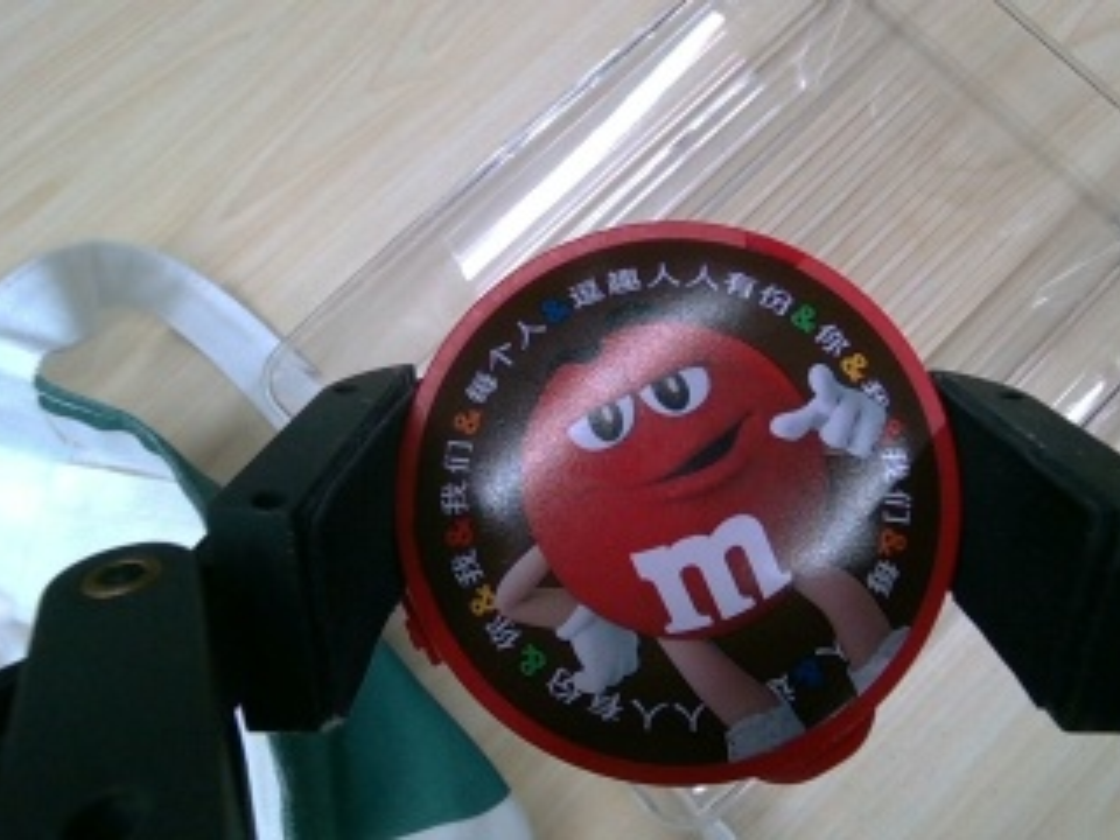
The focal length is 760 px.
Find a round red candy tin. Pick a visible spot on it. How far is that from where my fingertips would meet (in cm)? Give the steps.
Where the fingertips would meet: pixel (687, 434), depth ≈ 11.2 cm
Round red candy tin: pixel (677, 502), depth ≈ 7.8 cm
Forward = object depth - fingertip depth = 7.8 - 11.2 = -3.4 cm
Right of the fingertips ≈ -0.4 cm
Down from the fingertips ≈ 0.6 cm
Straight-line distance = √(forward² + right² + down²) = √((-3.4)² + (-0.4)² + 0.6²) = 3.5 cm
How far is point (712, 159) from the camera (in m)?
0.284
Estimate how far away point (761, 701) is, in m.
0.076
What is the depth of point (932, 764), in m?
0.251
